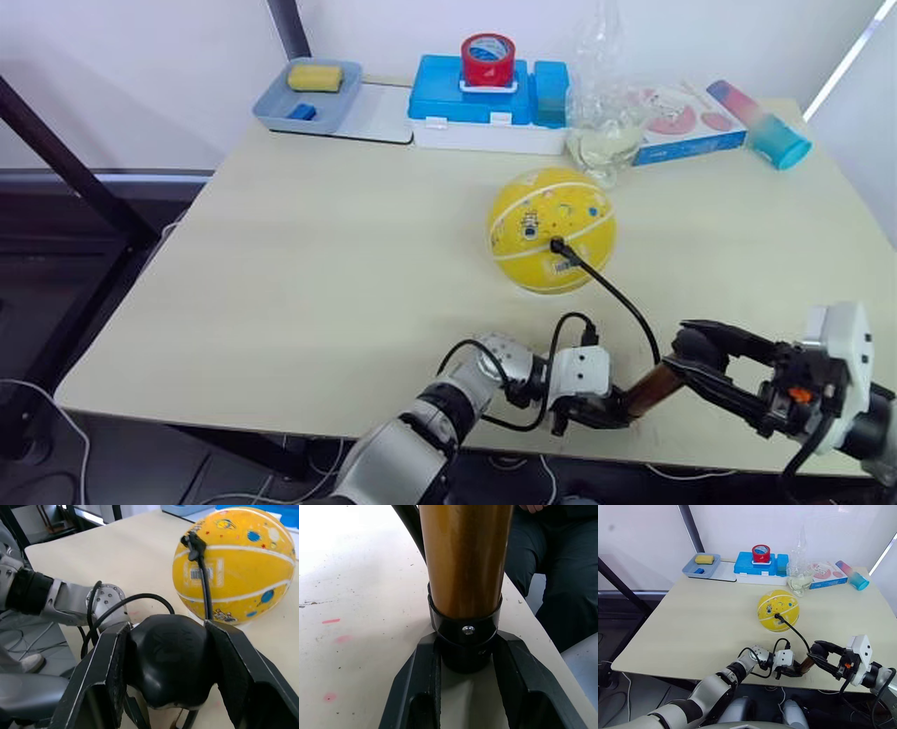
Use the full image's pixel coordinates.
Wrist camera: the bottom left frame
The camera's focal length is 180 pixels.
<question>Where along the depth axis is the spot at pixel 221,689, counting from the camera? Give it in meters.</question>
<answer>0.078</answer>
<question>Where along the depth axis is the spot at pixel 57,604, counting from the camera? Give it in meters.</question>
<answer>0.250</answer>
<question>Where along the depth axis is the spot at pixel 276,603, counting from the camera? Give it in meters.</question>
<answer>0.247</answer>
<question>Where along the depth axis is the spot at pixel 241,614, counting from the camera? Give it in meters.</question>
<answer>0.244</answer>
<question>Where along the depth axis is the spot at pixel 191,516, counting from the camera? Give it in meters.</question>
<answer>0.682</answer>
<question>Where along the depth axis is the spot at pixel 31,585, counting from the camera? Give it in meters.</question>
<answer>0.234</answer>
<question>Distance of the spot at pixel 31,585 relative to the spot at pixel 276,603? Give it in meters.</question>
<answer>0.327</answer>
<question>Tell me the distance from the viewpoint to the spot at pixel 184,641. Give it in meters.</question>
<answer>0.077</answer>
